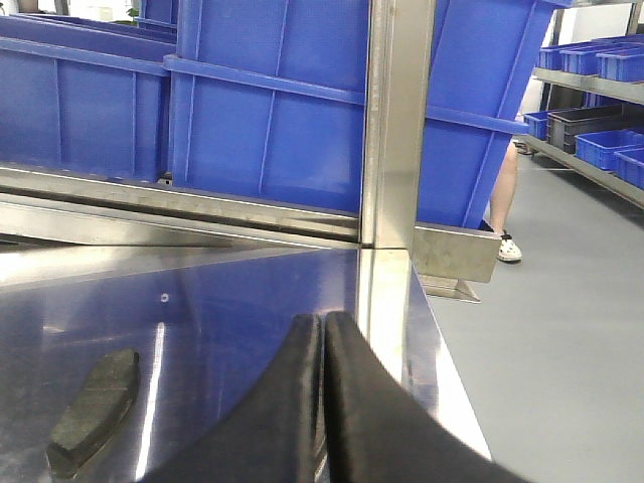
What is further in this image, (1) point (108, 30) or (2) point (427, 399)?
(1) point (108, 30)

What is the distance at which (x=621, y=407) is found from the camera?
1646mm

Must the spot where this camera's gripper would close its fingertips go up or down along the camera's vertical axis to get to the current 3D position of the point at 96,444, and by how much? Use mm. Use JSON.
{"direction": "down", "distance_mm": 110}

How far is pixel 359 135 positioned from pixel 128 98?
31.9cm

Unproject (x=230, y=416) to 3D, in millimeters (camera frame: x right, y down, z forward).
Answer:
(-14, 29, 75)

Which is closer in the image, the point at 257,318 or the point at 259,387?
the point at 259,387

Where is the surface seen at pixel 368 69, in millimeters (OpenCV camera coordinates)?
(53, -177, 570)

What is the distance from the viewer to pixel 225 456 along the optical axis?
63mm

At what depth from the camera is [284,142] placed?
2.218 ft

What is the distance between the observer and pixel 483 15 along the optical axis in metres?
0.631

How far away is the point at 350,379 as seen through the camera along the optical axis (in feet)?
0.281

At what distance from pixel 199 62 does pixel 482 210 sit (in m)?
0.440

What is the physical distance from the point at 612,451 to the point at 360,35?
1480 mm

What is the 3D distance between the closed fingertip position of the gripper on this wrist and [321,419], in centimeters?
2.5

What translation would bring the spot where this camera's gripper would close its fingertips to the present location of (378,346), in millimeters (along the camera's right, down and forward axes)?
(49, 76, 308)

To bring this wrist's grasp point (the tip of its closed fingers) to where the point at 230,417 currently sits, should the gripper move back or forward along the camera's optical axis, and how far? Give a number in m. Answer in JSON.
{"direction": "back", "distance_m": 0.046}

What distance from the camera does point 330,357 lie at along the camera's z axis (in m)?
0.099

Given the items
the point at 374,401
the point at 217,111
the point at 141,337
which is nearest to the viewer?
the point at 374,401

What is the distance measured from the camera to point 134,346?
41.8cm

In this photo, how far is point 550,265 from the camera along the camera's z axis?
258.3 centimetres

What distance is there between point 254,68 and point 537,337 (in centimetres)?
177.4

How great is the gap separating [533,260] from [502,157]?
213.7cm

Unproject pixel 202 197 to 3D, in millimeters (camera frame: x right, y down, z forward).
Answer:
(-157, -35, 651)

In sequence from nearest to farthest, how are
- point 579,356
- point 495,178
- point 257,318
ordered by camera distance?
point 257,318 < point 495,178 < point 579,356

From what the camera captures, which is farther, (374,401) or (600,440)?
(600,440)

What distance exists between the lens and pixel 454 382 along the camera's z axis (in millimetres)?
386

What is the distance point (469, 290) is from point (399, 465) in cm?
72.5
